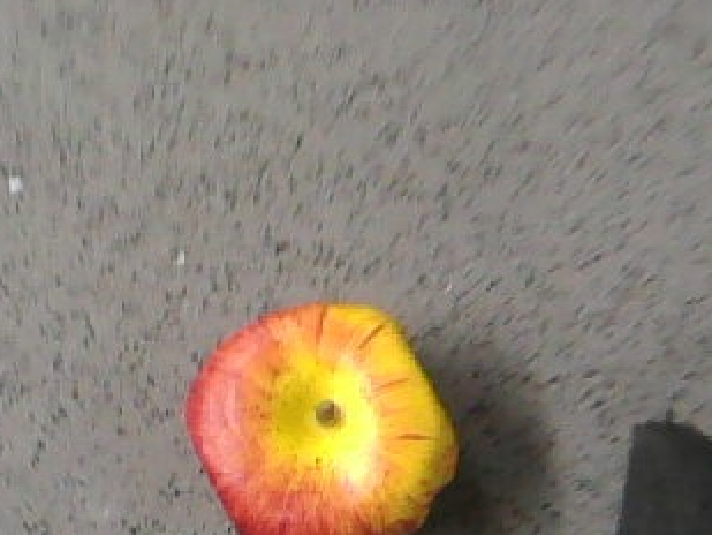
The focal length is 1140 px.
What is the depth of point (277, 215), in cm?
36.1
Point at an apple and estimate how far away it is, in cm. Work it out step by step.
Position in the image: (323, 432)
Edge pixels: (214, 486), (427, 380)
Apparent size = √((427 − 214)² + (486 − 380)²) = 238 px
Actual size ≈ 5.7 cm
Depth = focal length × actual size / apparent size = 1140 × 5.7 / 238 = 27.3 cm
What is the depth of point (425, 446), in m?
0.267
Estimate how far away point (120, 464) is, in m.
0.336
